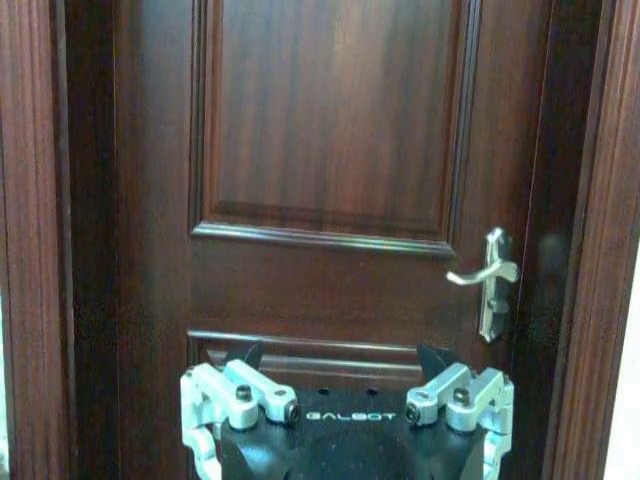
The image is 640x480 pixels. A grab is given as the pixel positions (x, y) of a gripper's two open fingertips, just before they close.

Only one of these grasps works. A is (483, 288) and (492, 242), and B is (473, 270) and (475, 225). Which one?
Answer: A

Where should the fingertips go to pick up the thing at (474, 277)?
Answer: [[468, 249], [473, 294]]

